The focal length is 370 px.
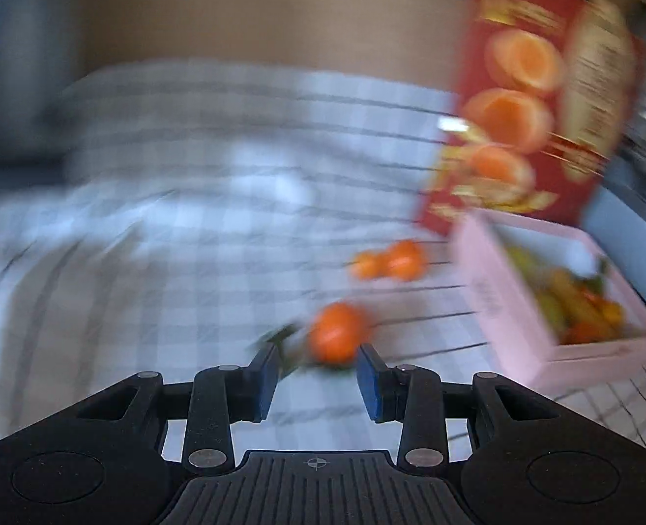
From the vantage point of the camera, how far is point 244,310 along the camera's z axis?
0.293 metres

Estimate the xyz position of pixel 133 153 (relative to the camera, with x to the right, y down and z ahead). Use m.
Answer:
(-0.191, -0.111, 0.326)

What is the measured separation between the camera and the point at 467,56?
12.53 inches

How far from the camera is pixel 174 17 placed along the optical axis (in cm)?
29.5

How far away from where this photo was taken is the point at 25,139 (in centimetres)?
20.7

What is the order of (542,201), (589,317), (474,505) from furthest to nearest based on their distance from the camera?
(542,201)
(589,317)
(474,505)

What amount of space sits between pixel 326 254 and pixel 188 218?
0.457 ft

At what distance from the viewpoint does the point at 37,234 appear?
0.294 meters

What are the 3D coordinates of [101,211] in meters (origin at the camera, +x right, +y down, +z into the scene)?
(-0.217, -0.050, 0.313)

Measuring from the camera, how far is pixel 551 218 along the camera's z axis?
402 millimetres

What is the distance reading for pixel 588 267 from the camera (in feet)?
1.235

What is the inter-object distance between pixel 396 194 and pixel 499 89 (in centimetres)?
17.5

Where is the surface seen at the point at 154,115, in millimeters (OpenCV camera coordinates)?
(-167, -147, 320)

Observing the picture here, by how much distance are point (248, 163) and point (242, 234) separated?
0.071 metres

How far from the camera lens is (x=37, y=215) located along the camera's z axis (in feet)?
0.990

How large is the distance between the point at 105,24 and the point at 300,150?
0.855 feet

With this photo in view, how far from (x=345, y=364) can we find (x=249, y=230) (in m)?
0.166

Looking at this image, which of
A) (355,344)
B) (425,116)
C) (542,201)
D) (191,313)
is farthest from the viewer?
(425,116)

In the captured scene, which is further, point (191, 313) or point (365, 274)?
point (365, 274)

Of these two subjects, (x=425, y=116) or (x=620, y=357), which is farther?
(x=425, y=116)

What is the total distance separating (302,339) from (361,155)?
242 millimetres

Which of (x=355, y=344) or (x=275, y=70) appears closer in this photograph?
(x=355, y=344)

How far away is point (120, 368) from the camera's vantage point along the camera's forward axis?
0.744 feet
